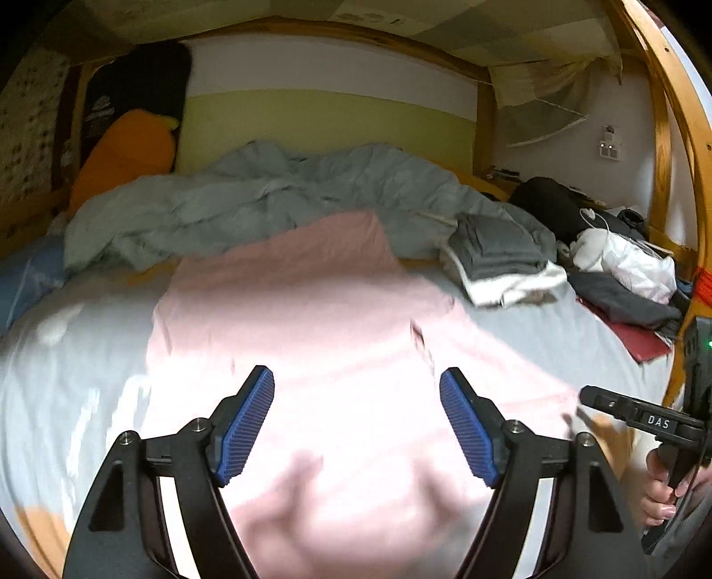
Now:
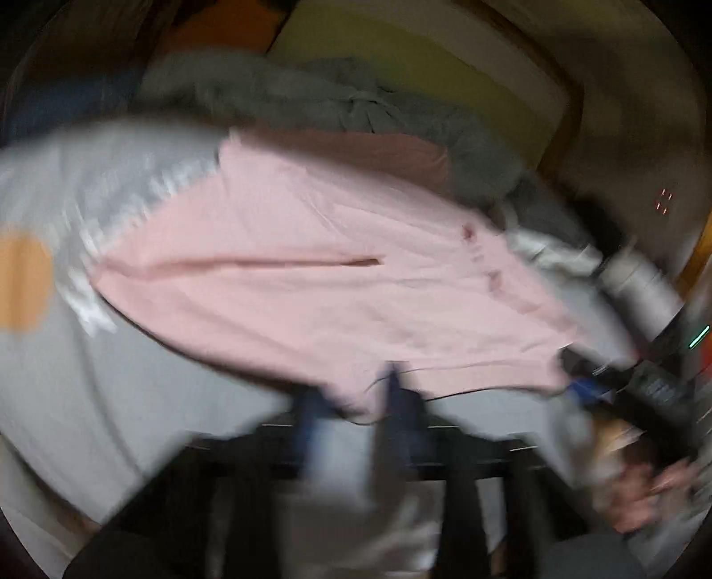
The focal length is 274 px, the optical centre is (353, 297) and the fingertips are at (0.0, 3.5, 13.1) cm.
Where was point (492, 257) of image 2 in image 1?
[447, 353]
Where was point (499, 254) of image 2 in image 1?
[455, 339]
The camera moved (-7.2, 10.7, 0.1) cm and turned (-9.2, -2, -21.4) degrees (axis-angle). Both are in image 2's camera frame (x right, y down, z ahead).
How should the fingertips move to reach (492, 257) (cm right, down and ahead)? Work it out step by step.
In image 1: (447, 353)
Lens distortion: too large to triangulate
Depth: about 28.7 cm
Right of the camera: about 16.1 cm
Down from the camera: about -4.6 cm
Offset = (right, down, depth) - fingertips = (16.1, -4.6, 28.7) - (0.0, 3.5, 13.1) = (16.1, -8.1, 15.6) cm
Between the fingers? no
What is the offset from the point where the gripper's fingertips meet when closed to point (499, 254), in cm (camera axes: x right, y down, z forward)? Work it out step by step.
In image 1: (455, 339)
Lens distortion: too large to triangulate
Depth: about 30.6 cm
Right of the camera: about 18.3 cm
Down from the camera: about -5.4 cm
Offset = (right, down, depth) - fingertips = (18.3, -5.4, 30.6) - (0.0, 3.5, 13.1) = (18.3, -8.9, 17.5) cm
Between the fingers? no
